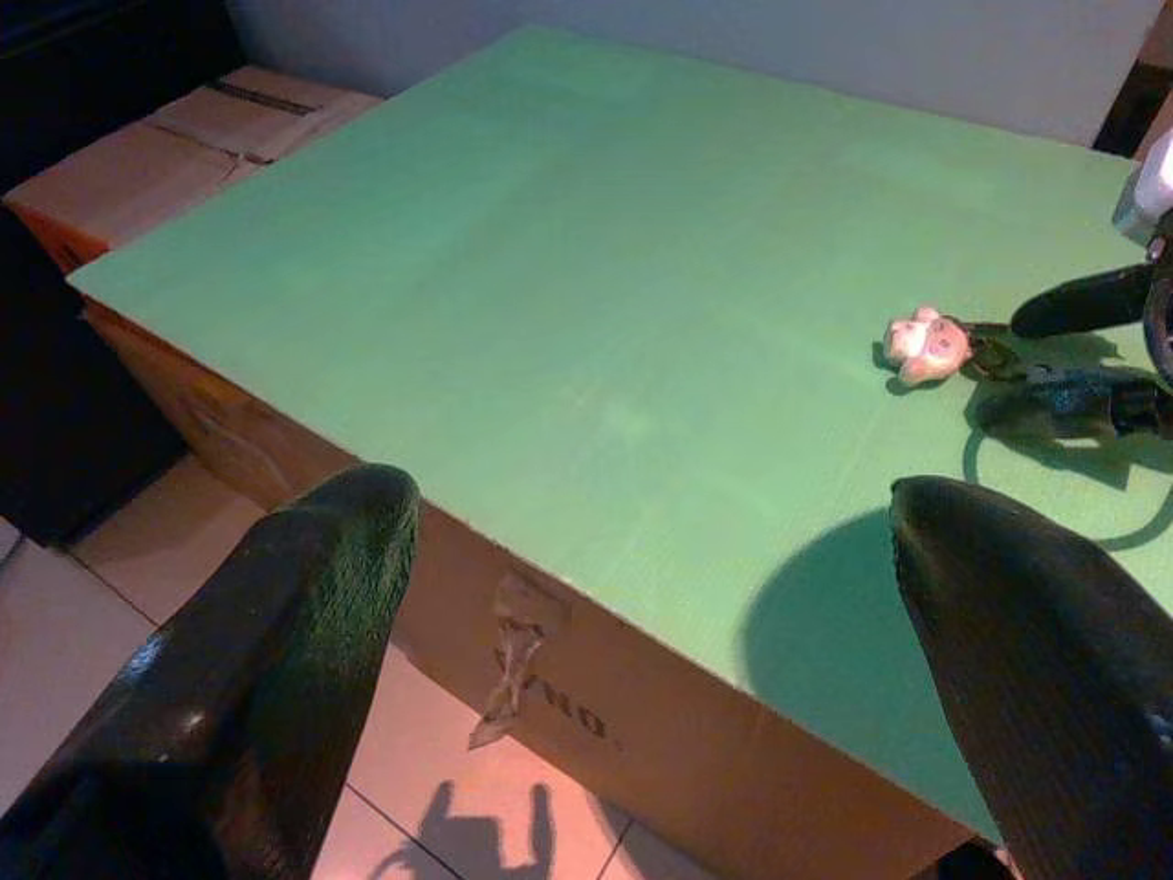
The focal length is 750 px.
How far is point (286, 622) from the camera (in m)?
0.06
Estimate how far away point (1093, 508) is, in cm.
31.9
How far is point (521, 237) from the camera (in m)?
0.45
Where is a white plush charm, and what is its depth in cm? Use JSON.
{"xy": [926, 347], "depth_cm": 35.1}
